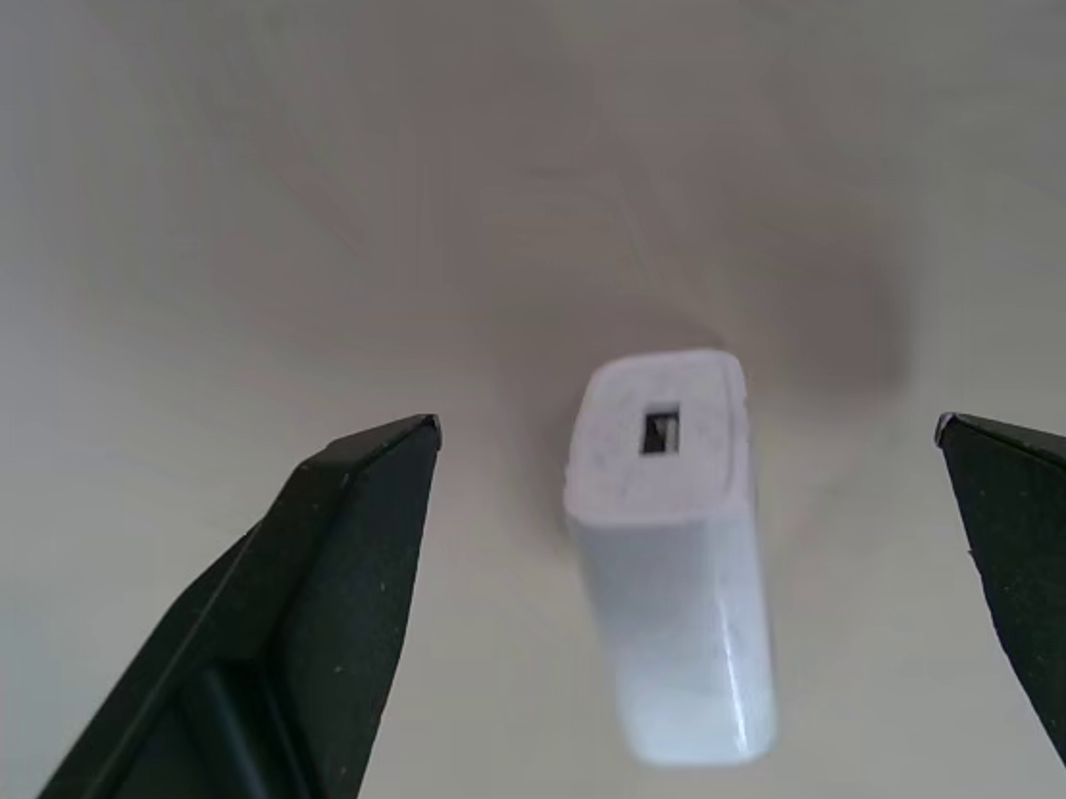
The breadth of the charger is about 2 centimetres.
